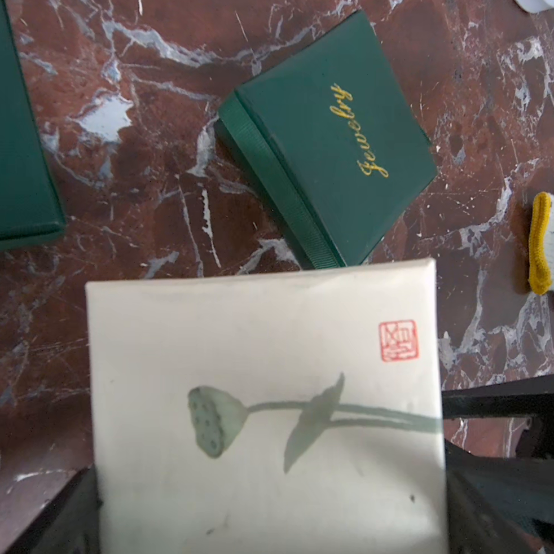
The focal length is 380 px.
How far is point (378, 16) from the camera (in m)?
0.237
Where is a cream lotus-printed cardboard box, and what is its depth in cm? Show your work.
Pixel: (269, 441)
Endpoints: (95, 458), (442, 438)
Size in the image = sqrt((442 - 95)^2 + (458 - 438)^2) = 348 px
True size ≈ 8.3 cm
Distance from the camera = focal length * true size / size in the image = 380 * 8.3 / 348 = 9.1 cm
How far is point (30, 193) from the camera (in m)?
0.104
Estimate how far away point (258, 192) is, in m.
0.178
